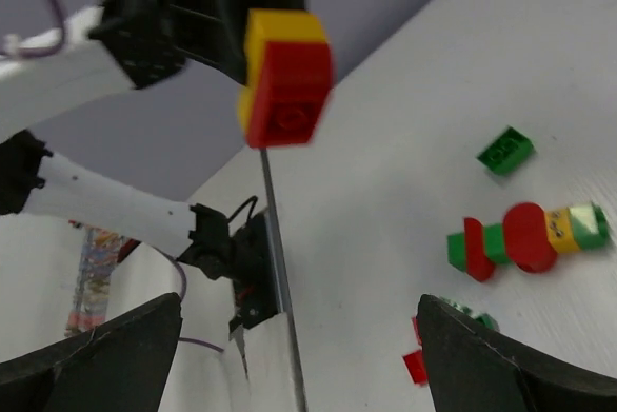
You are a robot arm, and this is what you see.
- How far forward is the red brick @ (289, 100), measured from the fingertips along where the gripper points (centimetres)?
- About 9.5 centimetres
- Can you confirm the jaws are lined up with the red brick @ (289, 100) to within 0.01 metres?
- No
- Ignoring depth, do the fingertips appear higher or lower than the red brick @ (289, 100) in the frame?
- Lower
